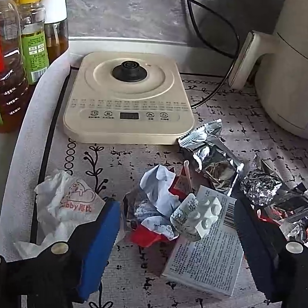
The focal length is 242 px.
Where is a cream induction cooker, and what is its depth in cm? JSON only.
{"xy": [129, 102], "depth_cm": 32.5}
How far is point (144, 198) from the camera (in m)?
0.199
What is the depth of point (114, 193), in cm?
25.1
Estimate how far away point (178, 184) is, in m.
0.270
